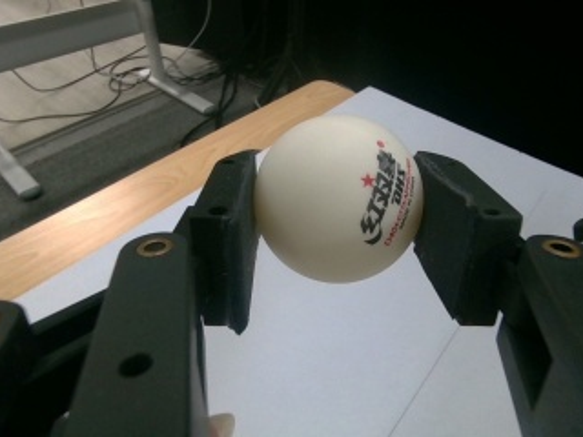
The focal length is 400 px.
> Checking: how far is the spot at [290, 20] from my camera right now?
Depth: 1.54 metres.
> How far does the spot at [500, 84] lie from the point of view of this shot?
1.12 metres or so.
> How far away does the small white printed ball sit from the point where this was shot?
0.09 metres.
